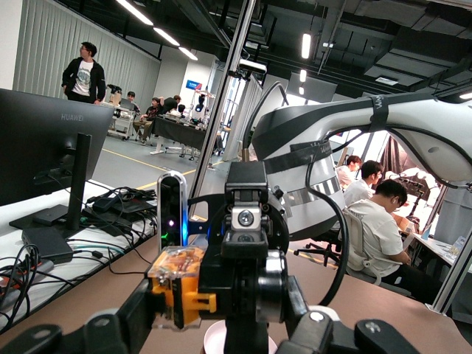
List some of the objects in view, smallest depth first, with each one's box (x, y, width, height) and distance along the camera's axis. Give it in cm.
white plate: [204, 320, 73, 34]; 67.4 cm
black box: [22, 227, 52, 37]; 80.4 cm
black computer monitor: [0, 89, 114, 140]; 84.8 cm
black box: [110, 198, 46, 24]; 112.7 cm
white office chair: [343, 208, 68, 88]; 220.3 cm

